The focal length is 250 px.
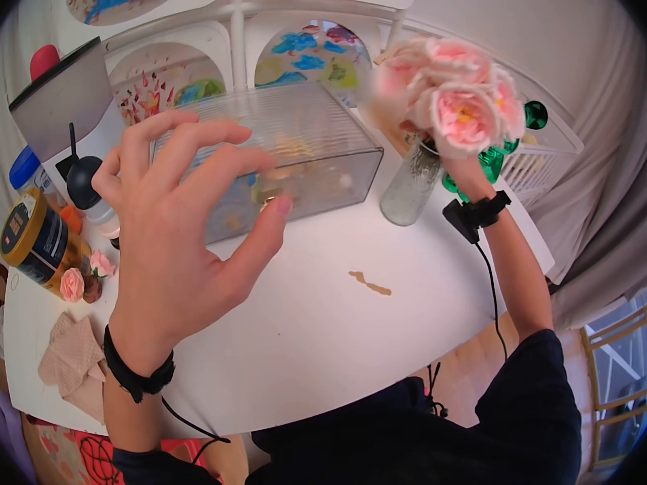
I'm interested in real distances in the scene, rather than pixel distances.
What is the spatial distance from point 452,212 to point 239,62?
0.623 metres

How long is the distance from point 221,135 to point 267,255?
0.080 meters

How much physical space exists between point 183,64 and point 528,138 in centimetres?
116.8

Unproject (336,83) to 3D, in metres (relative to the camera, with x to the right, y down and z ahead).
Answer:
(0.045, -0.505, 0.673)

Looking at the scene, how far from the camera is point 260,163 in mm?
143

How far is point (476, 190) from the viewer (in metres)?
0.274

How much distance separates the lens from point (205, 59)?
445 millimetres

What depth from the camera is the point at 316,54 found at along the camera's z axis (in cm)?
58.9

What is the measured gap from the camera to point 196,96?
1.726 feet

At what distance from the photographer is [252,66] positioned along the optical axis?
1.743 feet

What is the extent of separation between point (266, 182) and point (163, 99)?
47.4 centimetres

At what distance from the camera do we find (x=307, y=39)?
54.0cm

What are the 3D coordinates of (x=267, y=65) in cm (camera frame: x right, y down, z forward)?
(-15.6, -49.9, 55.7)

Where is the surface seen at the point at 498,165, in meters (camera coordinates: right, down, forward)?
(0.361, -0.155, 0.399)

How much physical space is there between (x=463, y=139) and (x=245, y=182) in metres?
0.297

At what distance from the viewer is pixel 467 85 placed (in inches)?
6.59

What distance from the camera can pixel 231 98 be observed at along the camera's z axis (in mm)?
576

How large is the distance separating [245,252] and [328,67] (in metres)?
0.743
